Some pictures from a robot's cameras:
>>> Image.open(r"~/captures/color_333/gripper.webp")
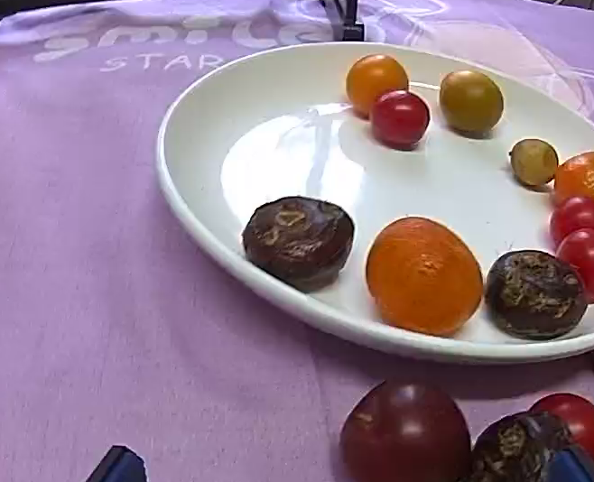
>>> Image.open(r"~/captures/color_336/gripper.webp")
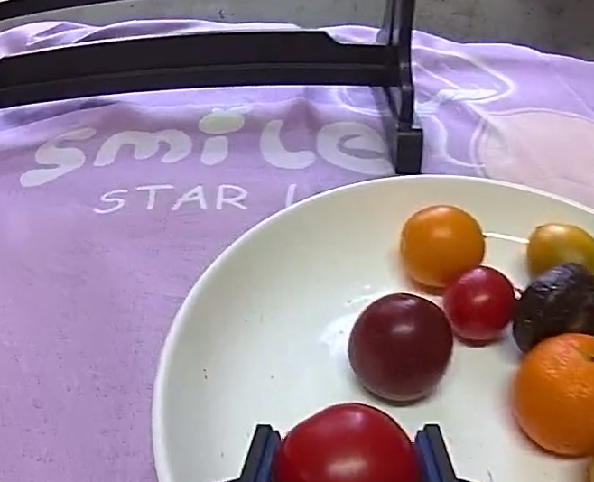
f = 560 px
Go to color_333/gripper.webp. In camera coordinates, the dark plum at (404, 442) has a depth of 14.5 centimetres.
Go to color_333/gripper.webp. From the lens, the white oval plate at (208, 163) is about 26.8 centimetres away.
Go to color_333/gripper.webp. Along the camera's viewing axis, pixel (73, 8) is 45.7 centimetres out.
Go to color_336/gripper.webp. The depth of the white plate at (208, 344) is 20.3 centimetres.
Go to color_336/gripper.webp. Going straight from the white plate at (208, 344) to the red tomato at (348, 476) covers 11.5 centimetres.
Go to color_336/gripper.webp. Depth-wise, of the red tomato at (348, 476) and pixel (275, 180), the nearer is the red tomato at (348, 476).
